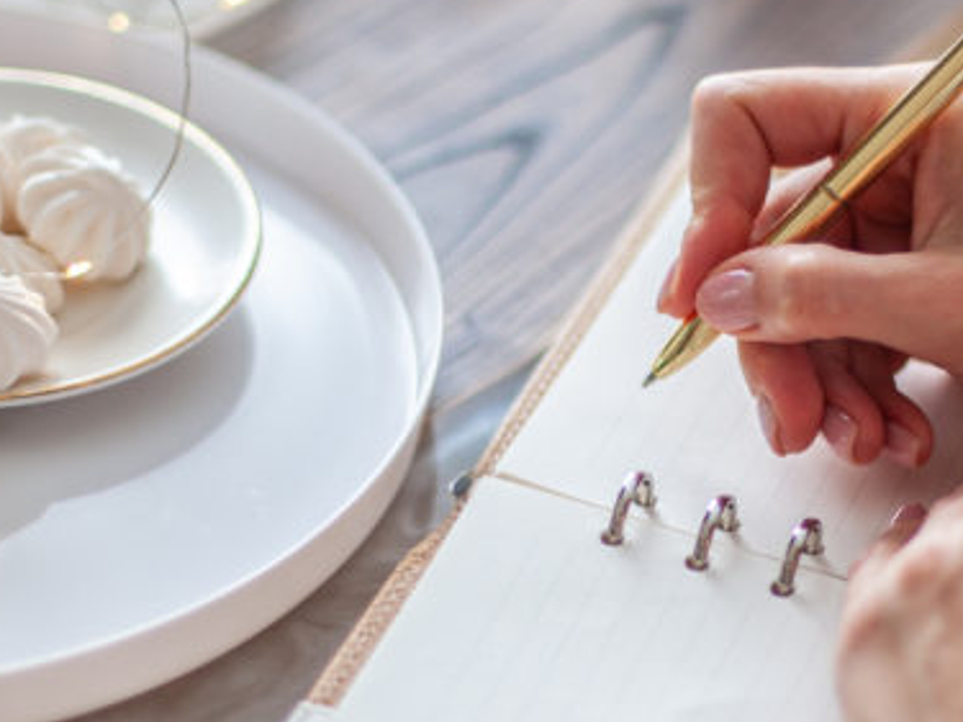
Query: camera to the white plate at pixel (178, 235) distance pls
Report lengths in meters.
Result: 0.481
